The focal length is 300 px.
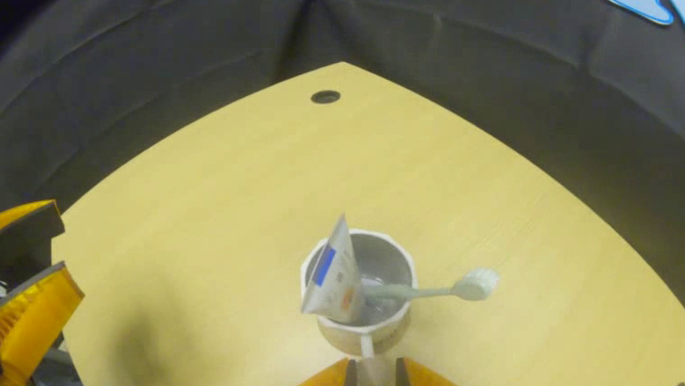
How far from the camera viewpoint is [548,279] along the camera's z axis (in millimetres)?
247

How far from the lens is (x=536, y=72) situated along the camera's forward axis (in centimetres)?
31.9

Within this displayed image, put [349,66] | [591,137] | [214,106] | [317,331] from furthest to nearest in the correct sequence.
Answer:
1. [214,106]
2. [349,66]
3. [591,137]
4. [317,331]

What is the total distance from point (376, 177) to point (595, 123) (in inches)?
12.64

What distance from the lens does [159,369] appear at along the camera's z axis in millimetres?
219

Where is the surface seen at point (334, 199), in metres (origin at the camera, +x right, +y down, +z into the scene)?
(-0.010, 0.009, 0.344)

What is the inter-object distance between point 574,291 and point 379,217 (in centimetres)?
25.1

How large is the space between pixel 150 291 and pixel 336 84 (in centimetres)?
50.1

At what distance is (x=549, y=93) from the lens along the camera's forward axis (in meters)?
0.318

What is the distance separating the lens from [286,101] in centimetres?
50.9

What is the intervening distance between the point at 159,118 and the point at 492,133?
97.8cm

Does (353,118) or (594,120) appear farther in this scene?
(353,118)

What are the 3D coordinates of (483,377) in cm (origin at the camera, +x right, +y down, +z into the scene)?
(12.7, 18.9, 19.1)

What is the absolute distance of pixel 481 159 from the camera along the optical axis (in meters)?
0.374

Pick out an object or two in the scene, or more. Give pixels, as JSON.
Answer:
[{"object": "white cup", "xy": [375, 331]}, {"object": "toothpaste tube", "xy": [334, 277]}, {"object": "toothbrush", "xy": [434, 292]}]

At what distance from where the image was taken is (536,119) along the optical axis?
0.357 m

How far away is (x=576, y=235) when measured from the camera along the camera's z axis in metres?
0.279

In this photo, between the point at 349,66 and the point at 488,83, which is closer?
the point at 488,83
